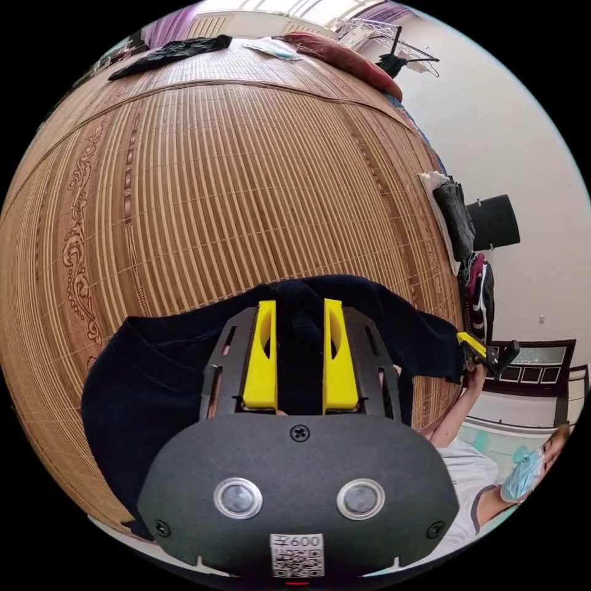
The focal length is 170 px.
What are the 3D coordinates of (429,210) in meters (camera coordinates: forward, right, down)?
(0.404, 0.415, -0.282)

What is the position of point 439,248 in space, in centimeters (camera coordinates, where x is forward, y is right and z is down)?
(40.9, 43.5, -15.8)

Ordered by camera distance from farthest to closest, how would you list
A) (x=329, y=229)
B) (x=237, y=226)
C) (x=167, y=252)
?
(x=329, y=229), (x=237, y=226), (x=167, y=252)

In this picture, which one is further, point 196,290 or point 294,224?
point 294,224

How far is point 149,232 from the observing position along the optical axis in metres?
0.154

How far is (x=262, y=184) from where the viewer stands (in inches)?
8.49

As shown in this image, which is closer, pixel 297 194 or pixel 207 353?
pixel 207 353

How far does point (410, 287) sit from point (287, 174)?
36.8cm

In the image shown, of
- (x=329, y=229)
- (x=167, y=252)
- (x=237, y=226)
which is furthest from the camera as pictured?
(x=329, y=229)

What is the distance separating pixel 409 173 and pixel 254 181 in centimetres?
47.7

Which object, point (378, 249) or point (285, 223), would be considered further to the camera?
point (378, 249)

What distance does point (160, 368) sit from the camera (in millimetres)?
153

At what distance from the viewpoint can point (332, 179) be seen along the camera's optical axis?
0.913 feet

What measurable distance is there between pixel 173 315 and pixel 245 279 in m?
0.097

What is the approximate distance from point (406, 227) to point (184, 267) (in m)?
0.462

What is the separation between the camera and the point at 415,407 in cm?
39.0

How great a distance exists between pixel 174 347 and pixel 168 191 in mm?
195

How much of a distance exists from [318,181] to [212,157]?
18.1 centimetres

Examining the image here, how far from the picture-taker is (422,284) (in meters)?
0.375

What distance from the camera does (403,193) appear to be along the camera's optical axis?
0.348 m

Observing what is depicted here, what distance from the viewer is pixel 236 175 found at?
200 millimetres

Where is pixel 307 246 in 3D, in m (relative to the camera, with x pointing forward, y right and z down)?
(0.249, 0.016, -0.080)

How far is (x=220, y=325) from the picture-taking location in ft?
0.608
